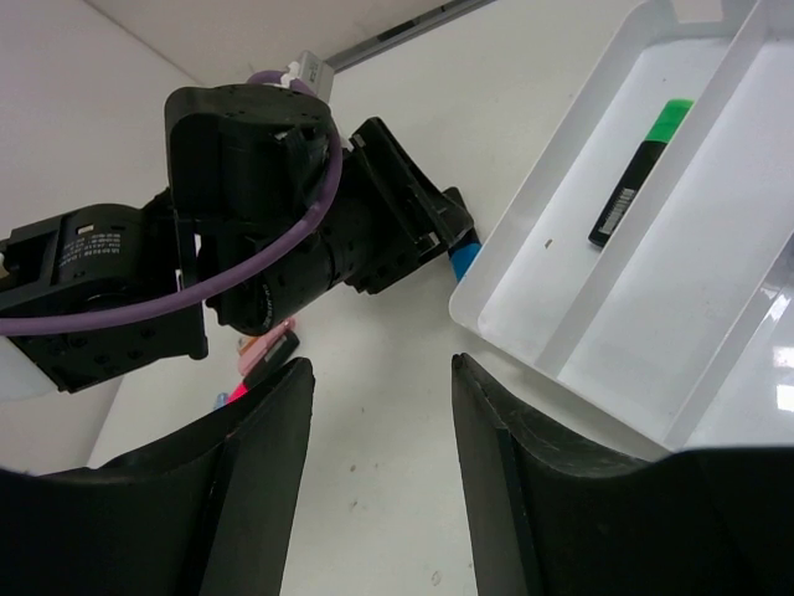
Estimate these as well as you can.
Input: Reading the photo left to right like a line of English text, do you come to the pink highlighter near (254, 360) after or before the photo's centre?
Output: Before
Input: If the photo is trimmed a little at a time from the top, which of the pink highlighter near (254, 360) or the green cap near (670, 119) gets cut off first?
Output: The green cap
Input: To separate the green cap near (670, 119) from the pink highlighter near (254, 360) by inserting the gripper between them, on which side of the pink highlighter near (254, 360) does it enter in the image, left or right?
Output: Right
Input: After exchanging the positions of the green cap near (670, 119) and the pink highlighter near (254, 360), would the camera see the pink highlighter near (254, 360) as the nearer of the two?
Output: Yes
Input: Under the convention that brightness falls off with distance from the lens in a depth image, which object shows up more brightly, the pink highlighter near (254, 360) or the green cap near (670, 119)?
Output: The green cap
